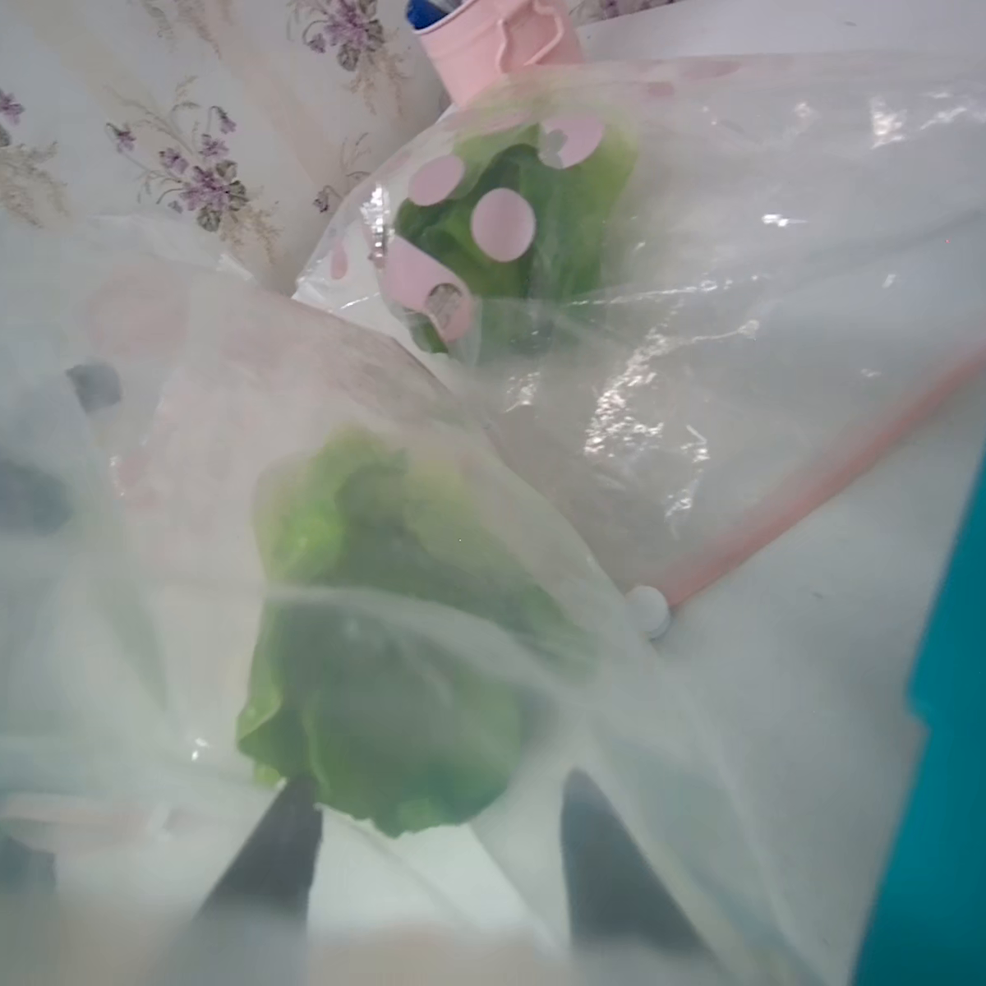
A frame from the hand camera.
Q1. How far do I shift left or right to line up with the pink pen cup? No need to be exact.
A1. right: 31 mm

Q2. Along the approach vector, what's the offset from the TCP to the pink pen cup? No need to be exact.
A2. about 353 mm

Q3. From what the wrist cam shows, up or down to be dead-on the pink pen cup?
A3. up

